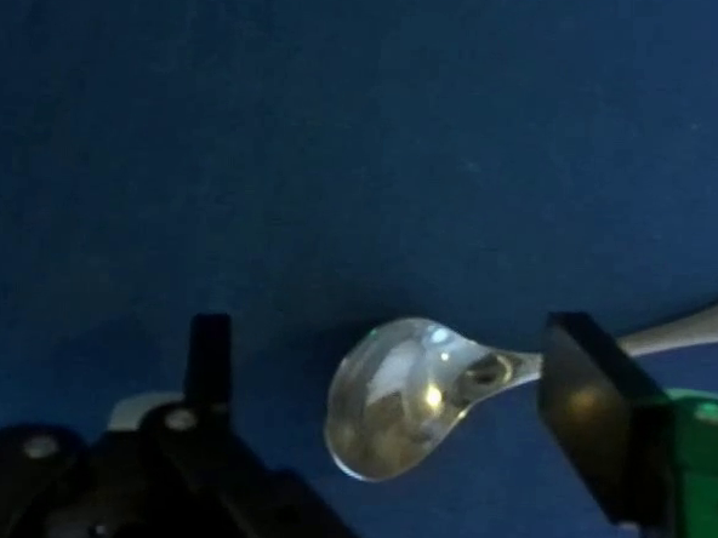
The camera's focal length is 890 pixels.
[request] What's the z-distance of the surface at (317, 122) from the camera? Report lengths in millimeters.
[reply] 184 millimeters
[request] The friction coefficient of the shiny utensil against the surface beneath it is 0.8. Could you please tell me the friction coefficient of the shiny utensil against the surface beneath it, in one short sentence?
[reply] Its friction coefficient is 0.8.
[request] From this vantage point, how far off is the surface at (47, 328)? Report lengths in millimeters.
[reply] 157 millimeters
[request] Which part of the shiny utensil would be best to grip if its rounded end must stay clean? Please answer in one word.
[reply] Handle
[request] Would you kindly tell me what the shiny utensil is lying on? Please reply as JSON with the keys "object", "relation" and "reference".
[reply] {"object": "spoon", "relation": "on", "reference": "blue surface"}
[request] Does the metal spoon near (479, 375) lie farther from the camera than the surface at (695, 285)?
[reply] no
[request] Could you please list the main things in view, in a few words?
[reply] Metal spoon, blue surface, gripper fingers
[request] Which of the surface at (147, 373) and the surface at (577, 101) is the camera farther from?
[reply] the surface at (577, 101)
